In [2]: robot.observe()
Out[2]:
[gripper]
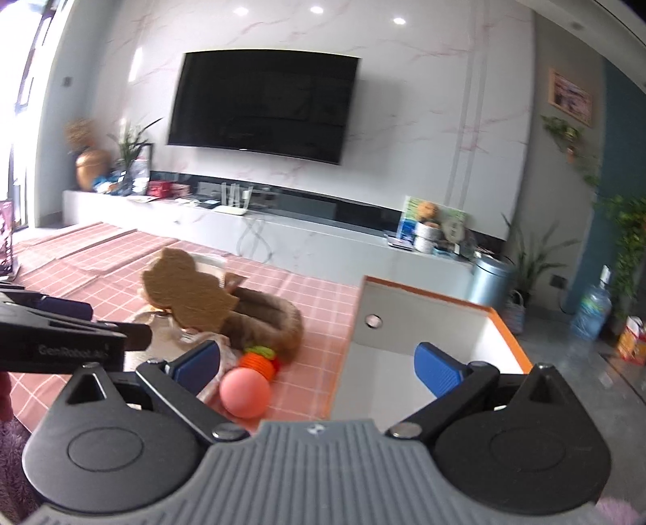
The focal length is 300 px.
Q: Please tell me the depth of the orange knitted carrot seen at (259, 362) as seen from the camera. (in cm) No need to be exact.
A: 32 cm
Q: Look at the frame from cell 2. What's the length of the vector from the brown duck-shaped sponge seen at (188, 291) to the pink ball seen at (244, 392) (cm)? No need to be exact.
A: 14 cm
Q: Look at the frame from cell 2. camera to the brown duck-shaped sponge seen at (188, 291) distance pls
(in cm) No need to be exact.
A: 33 cm
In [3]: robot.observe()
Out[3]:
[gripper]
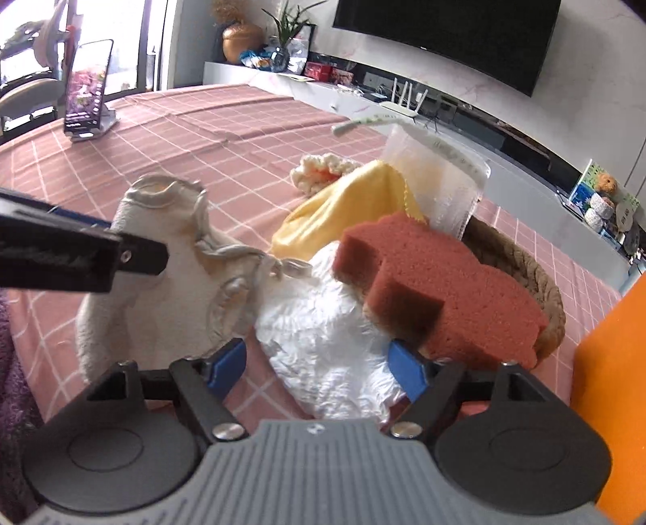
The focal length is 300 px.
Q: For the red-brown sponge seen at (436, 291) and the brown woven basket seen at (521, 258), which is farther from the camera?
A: The brown woven basket
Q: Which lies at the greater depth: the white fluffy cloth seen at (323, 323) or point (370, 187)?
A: Point (370, 187)
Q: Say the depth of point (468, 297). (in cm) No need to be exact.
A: 13 cm
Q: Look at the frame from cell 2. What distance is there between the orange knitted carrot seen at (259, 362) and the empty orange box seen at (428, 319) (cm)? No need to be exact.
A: 25 cm
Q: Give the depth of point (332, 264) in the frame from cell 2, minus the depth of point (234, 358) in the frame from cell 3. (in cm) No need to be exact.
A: 155 cm
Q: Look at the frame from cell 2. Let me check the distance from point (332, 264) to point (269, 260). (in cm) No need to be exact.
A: 36 cm
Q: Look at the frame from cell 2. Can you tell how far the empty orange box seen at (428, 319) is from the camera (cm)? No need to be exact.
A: 42 cm
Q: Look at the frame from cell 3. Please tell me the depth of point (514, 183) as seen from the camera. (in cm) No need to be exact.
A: 112 cm
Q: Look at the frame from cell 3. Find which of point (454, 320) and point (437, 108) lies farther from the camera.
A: Point (437, 108)
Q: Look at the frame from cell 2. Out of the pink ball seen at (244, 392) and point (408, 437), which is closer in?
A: Point (408, 437)
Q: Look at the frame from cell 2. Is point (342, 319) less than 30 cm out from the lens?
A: Nope
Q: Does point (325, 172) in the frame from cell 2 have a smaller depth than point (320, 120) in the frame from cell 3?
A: Nope
